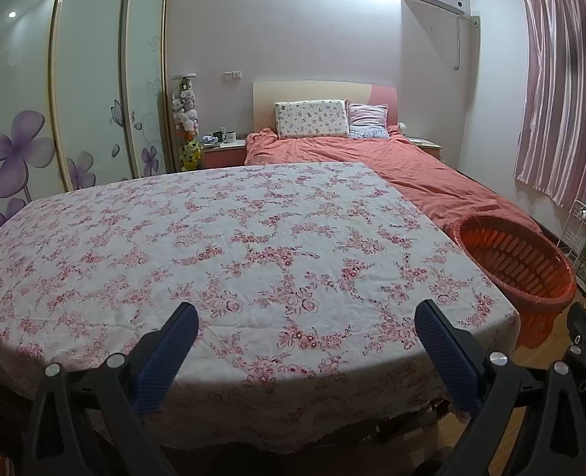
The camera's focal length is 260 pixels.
Which is nearer to the camera, would you say: the floral cloth seen at <207, 245> or the surface at <515, 172>?
Answer:
the floral cloth seen at <207, 245>
